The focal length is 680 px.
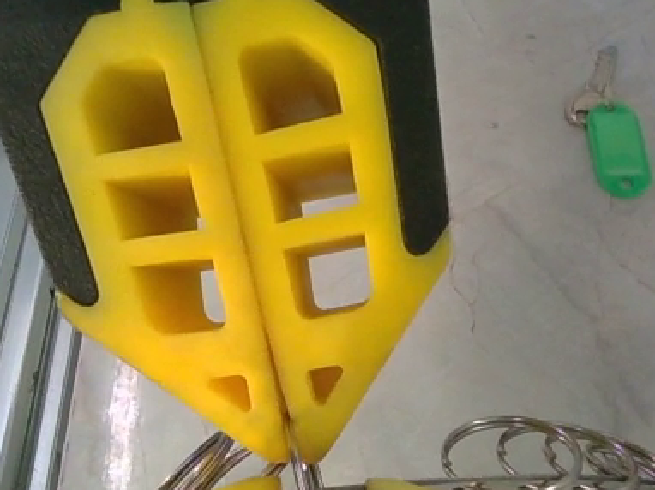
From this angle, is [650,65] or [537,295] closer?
[537,295]

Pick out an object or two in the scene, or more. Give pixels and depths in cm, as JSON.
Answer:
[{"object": "green key", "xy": [614, 148], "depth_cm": 29.2}]

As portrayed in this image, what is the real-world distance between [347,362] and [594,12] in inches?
12.37

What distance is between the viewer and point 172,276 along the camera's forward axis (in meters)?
0.089

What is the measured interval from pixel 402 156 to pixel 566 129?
0.819 feet

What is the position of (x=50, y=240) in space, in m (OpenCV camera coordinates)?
(-0.034, -0.001, 0.083)

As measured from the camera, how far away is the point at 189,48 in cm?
7.6

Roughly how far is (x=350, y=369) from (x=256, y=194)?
0.026 metres

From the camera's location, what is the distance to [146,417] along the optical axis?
246 mm

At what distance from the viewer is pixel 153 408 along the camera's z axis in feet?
0.813

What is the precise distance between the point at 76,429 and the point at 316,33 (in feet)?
0.699

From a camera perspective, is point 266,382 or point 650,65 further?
point 650,65

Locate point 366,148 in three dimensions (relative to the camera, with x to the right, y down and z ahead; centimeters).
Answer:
(0.4, -1.1, 7.9)

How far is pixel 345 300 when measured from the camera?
26.8 centimetres

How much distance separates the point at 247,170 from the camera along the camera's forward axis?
0.080 meters

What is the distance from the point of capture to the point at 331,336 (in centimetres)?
8.6

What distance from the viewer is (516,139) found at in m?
0.303
